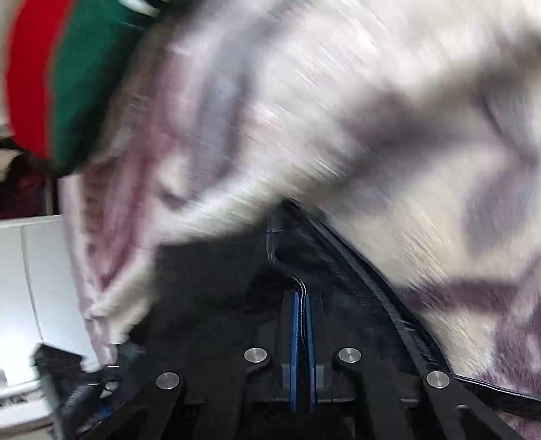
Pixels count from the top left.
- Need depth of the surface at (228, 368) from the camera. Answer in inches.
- It's roughly 2.9 in from the lens.
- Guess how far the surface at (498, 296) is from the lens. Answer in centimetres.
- Roughly 9.8 cm from the viewpoint.
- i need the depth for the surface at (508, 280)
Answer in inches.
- It's 3.8 in away.
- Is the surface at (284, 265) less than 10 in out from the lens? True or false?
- true
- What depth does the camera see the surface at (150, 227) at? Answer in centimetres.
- Close to 27.0 cm.
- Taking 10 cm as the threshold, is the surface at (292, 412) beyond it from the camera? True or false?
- false
